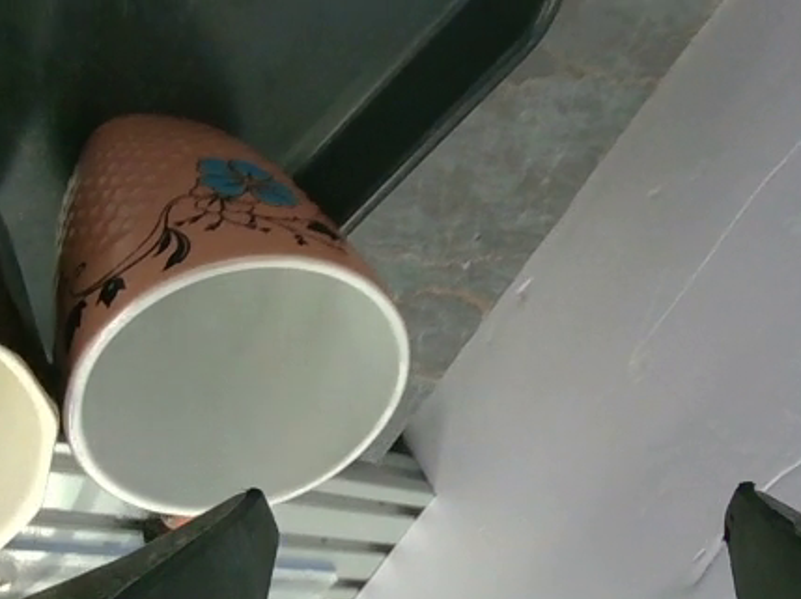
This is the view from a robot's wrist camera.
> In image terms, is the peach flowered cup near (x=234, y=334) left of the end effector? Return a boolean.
true
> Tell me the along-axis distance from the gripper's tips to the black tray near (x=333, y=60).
~165 millimetres
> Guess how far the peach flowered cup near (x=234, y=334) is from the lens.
~224 millimetres
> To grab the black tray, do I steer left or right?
left
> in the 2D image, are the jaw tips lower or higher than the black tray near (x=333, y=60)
lower
